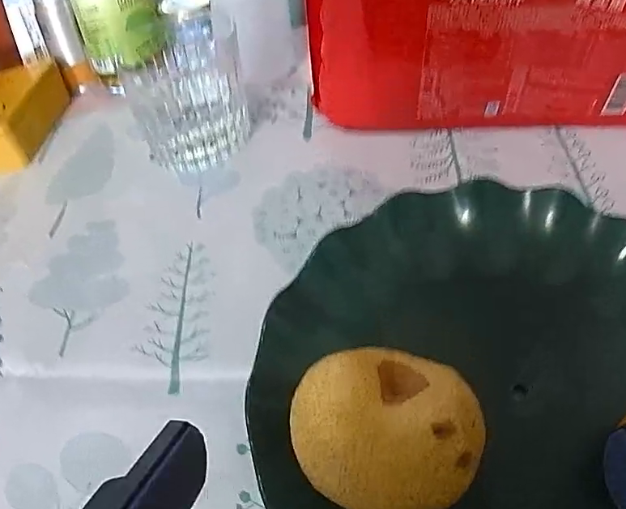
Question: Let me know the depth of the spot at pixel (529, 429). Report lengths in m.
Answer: Somewhere near 0.197 meters.

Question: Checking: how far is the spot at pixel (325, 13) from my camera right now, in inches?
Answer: Close to 10.4 inches.

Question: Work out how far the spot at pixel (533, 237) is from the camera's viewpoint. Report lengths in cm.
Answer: 25.0 centimeters or so.

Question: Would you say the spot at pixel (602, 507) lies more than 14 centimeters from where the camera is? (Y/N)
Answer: Y.

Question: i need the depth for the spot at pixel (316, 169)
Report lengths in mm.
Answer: 323 millimeters, roughly.

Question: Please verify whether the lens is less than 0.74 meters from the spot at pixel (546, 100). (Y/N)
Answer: Y.

